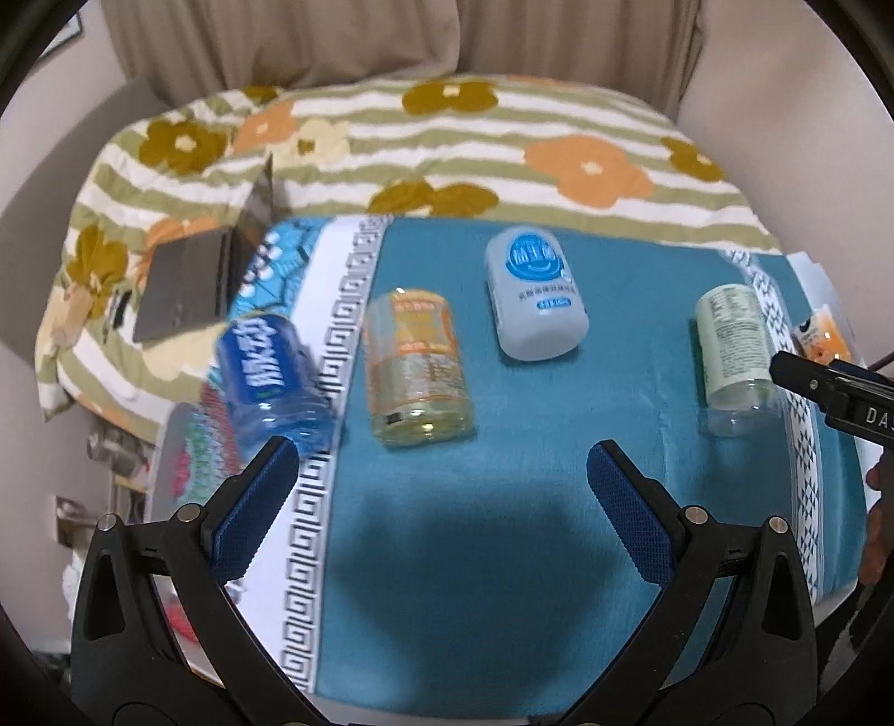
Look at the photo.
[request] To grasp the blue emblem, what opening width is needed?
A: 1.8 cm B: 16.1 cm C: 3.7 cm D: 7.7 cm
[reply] C
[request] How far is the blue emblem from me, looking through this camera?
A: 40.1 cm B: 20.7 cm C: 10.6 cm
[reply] B
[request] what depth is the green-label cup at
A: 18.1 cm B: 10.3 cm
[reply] A
